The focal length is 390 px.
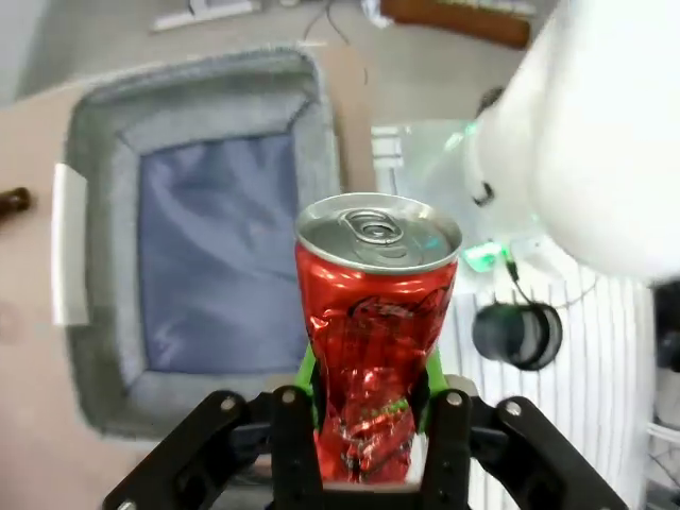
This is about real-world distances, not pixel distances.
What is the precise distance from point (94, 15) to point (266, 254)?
158.7cm

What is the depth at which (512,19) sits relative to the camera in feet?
3.54

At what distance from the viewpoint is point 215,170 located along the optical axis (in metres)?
0.34

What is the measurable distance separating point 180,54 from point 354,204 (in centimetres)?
135.3

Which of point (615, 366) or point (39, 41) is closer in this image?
point (615, 366)

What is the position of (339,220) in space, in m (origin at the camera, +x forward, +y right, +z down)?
(0.121, 0.003, -0.014)

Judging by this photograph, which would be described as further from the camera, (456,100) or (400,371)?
(456,100)

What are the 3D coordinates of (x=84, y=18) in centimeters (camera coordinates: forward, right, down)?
(112.9, -102.6, -101.7)

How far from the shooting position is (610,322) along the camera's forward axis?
39.8 centimetres

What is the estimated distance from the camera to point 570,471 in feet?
0.24

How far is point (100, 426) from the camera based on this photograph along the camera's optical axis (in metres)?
0.27

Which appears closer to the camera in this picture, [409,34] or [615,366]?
[615,366]

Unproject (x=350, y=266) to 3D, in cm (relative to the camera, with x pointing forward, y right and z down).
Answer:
(10.2, 0.5, 0.1)

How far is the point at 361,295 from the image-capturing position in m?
0.10

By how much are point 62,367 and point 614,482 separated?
0.69 meters

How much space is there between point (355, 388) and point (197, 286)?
250mm

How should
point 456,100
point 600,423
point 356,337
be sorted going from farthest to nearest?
point 456,100
point 600,423
point 356,337

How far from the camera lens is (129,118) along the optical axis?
0.31 m

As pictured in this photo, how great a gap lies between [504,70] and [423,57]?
303 millimetres

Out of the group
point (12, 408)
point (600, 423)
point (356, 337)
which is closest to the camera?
point (356, 337)

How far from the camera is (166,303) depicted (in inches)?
12.88

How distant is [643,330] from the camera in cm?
40.6

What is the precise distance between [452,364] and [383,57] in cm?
101.9
